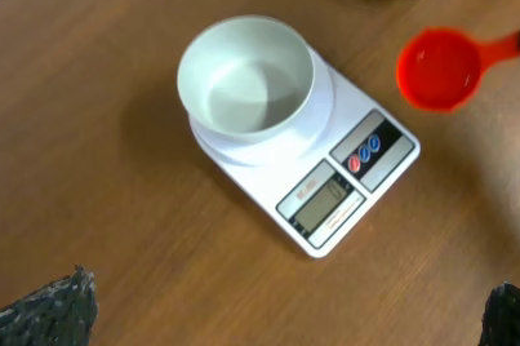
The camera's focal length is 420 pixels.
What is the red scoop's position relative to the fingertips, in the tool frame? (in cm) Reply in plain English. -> About 10.5 cm to the right, 0.2 cm up and 22.2 cm forward.
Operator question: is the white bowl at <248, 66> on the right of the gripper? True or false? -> False.
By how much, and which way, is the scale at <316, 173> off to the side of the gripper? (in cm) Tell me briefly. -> Probably 1.9 cm to the right.
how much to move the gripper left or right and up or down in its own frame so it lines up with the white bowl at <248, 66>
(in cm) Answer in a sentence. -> Aligning the claw with the white bowl at <248, 66> in the gripper's frame takes 4.7 cm to the left and 3.1 cm down.
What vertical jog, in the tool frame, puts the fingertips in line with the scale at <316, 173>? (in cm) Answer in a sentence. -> For the arm to point straight at the scale at <316, 173>, its up/down shift in gripper coordinates is 11.6 cm down.
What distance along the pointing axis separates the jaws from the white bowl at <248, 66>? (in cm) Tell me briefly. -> Still 34.0 cm.
